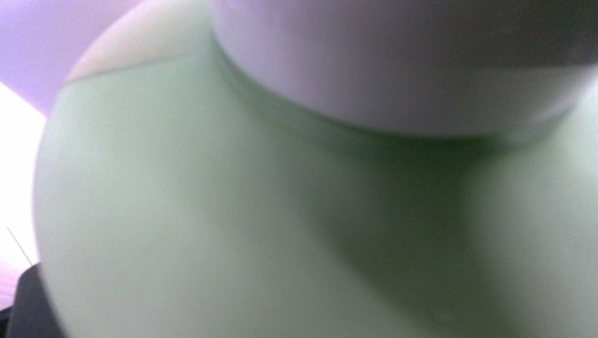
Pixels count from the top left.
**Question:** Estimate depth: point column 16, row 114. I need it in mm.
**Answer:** 282

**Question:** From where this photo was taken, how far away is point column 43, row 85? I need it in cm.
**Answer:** 30.2

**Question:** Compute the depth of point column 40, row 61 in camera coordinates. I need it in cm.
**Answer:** 32.0

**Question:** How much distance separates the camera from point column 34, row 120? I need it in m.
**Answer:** 0.279

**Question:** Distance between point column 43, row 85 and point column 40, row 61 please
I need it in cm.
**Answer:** 3.9

